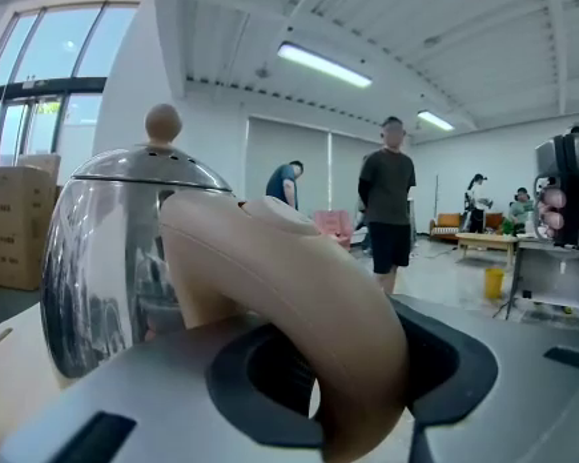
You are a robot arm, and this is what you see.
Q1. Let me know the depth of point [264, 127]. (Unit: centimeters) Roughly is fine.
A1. The depth is 344 cm.

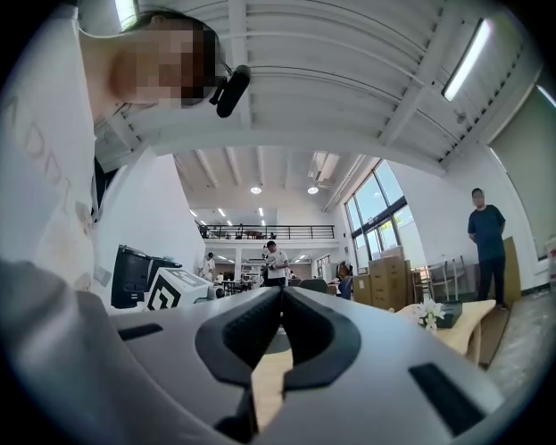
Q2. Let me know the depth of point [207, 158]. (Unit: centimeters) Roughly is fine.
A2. The depth is 553 cm.

